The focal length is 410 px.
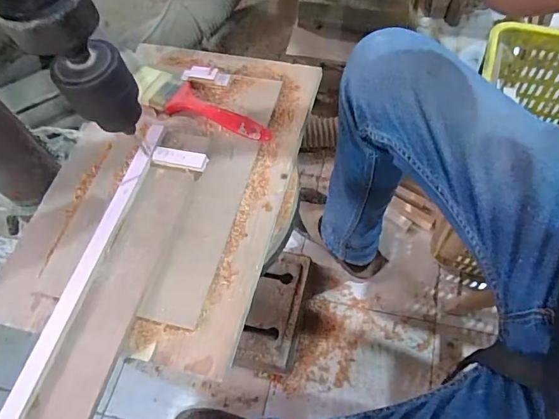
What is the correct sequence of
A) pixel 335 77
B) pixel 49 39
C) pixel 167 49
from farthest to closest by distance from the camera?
pixel 335 77 → pixel 167 49 → pixel 49 39

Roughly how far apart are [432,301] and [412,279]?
6.0 centimetres

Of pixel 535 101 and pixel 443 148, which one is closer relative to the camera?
pixel 443 148

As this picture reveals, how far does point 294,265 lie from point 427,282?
0.28m

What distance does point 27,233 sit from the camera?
1.464ft

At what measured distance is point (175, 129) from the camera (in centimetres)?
47.6

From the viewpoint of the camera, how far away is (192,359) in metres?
0.36

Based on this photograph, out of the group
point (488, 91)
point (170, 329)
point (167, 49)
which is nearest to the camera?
point (170, 329)

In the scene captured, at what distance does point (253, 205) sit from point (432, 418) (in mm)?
252

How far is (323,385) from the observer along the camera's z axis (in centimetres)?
77.2

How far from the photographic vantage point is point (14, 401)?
34.5cm

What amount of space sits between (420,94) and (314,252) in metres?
0.51

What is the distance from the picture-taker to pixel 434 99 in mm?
426

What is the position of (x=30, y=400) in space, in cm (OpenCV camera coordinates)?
(-19.8, 15.3, 34.6)

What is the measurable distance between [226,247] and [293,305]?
1.433 ft

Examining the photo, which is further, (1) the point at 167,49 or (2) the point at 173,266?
(1) the point at 167,49

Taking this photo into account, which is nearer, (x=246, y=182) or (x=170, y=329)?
(x=170, y=329)

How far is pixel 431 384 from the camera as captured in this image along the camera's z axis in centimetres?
75.2

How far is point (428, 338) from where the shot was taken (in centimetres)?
79.0

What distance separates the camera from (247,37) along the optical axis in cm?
122.2

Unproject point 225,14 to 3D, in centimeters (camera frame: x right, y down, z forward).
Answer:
(-15.2, -55.7, 119.6)

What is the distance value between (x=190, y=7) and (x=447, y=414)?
3.790 ft

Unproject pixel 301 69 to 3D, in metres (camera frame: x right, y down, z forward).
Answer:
(0.028, -0.174, 0.513)
